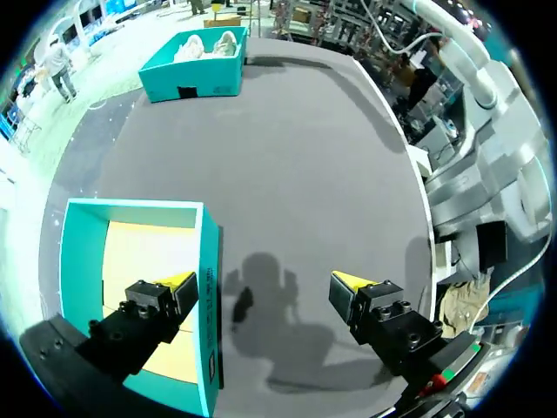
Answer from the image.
Input: Need the closer of the shoebox at (195, 74) and the spot at (143, 275) to the camera.
Output: The spot at (143, 275).
Input: Camera-to-spot at (360, 321) range?
Output: 2.7 inches.
Input: Say the depth of the spot at (121, 274).
Output: 10.9 inches.
Input: From where the camera sits, does the spot at (208, 290) lie nearer than the spot at (313, 131)?
Output: Yes.
Input: So how far away from us is the spot at (225, 94) in this picture?
Output: 18.2 inches.
Input: What distance is the spot at (297, 177) from the camera at?
Output: 16.2 inches.
Input: Please compute the straight-line distance between the spot at (208, 290) and the shoebox at (195, 74).
Output: 20.4 inches.
